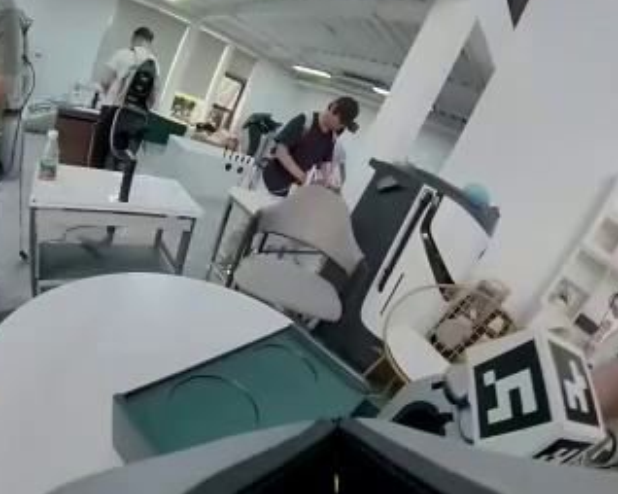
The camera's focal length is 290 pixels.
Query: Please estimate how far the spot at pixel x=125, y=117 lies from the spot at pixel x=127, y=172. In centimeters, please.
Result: 167.6 cm
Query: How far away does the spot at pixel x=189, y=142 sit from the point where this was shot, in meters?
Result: 4.124 m
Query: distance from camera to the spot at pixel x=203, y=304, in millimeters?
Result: 490 mm
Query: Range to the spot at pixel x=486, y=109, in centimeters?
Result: 231.2 cm
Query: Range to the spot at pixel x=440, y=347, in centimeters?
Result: 118.0 cm
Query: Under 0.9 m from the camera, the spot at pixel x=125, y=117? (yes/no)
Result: No
